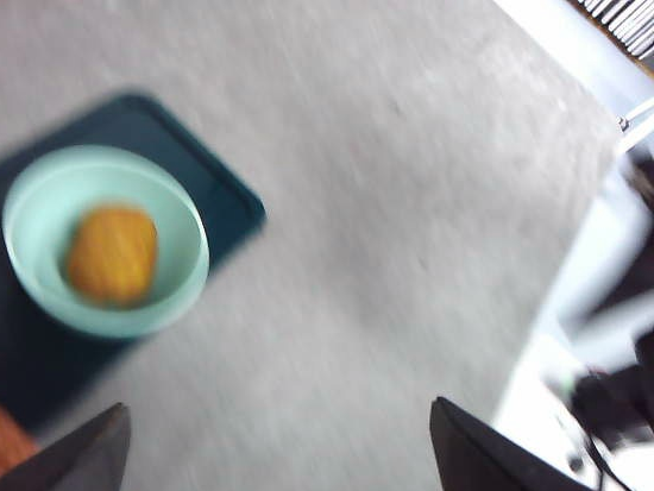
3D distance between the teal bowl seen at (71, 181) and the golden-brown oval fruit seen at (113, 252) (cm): 6.1
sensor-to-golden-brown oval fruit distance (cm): 34.9
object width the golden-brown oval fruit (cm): 5.4
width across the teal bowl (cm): 12.1
